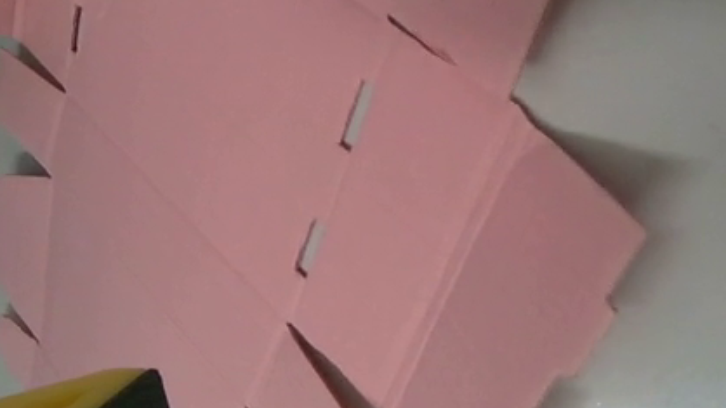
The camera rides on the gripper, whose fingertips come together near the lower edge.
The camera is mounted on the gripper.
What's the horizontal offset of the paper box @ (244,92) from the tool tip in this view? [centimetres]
left: 6.6

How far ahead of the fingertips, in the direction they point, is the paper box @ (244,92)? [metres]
0.128

